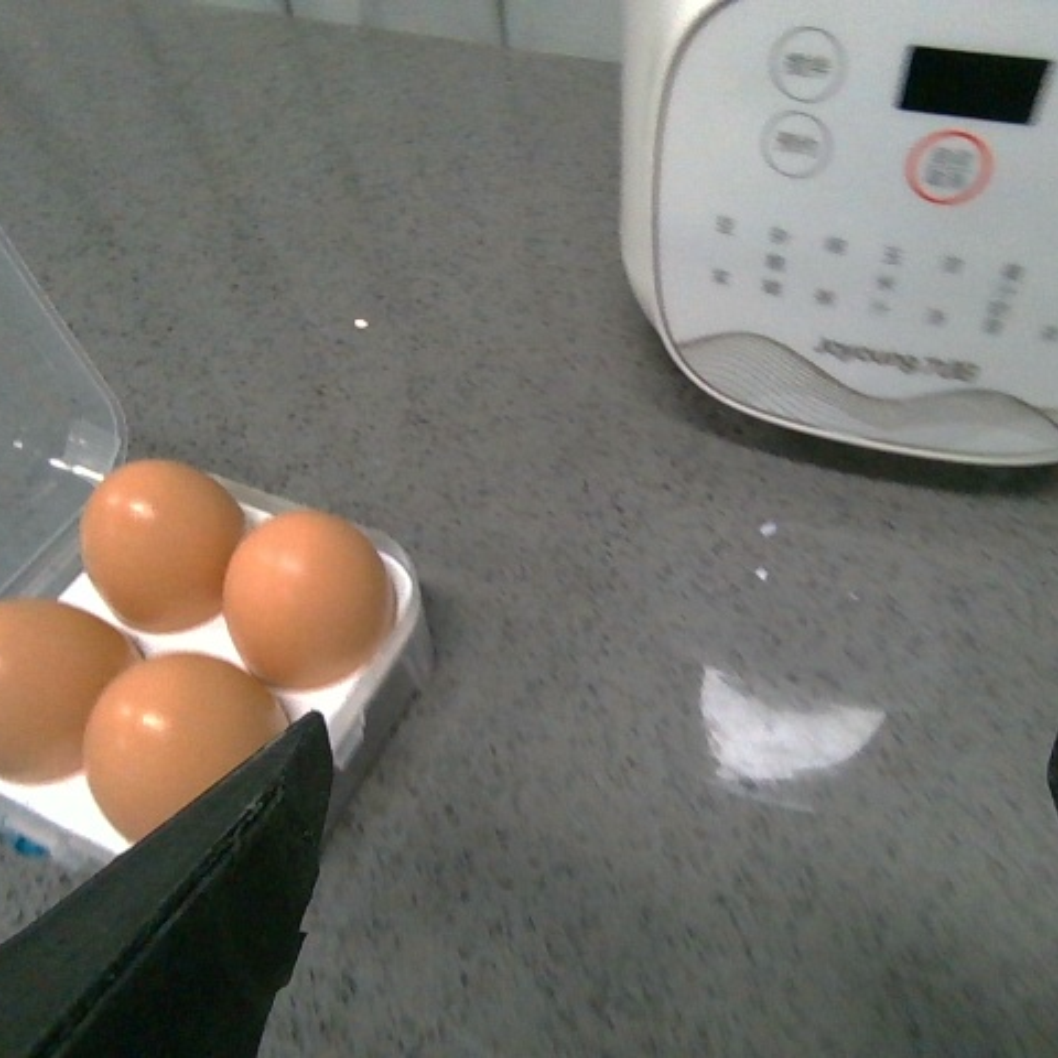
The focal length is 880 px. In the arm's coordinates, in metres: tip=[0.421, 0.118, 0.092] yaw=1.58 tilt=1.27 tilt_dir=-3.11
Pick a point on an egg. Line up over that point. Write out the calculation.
Egg: at (20, 671)
Going straight down, the gripper lands at: (677, 1028)
Gap right in the picture ≈ -0.146 m
Gap up in the picture ≈ 0.060 m
Picture right, in the arm's axes = (cos(yaw), sin(yaw)) = (cos(1.58), sin(1.58)) = (-0.009, 1.000)
Picture up, in the arm's axes = (-sin(yaw), cos(yaw)) = (-1.000, -0.009)
Move = gap right × picture right + gap up × picture up = -0.146 × (-0.009, 1.000) + 0.060 × (-1.000, -0.009) = (-0.059, -0.147) m
New position = tip + move = (0.421, 0.118) + (-0.059, -0.147) = (0.362, -0.029) m
Length of the move = √((-0.059)² + (-0.147)²) = 0.158 m
Lined up before the move (within 0.02 m)? 0.158 ≥ 0.02, so no
